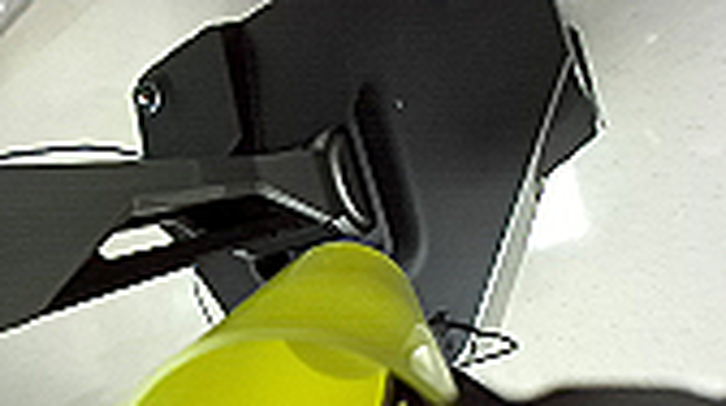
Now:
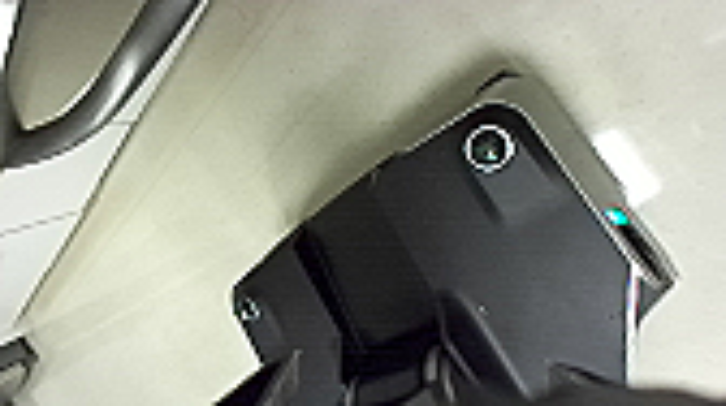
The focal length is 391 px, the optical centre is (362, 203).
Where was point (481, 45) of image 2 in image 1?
out of view
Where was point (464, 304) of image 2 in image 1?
[381, 100]
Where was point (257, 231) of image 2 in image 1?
hidden
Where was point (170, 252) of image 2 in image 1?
[94, 83]
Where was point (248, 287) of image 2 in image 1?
[159, 74]
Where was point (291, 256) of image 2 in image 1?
[215, 40]
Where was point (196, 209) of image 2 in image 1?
[137, 36]
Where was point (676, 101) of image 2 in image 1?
[653, 3]
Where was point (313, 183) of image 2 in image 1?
hidden
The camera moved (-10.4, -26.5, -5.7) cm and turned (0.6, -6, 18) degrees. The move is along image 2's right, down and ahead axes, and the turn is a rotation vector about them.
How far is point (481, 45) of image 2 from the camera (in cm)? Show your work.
Match in image 1: out of view, so can't triangulate
Depth by eye: about 69.6 cm
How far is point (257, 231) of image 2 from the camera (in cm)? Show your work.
Match in image 1: hidden, so can't triangulate
Depth by eye: about 107.5 cm
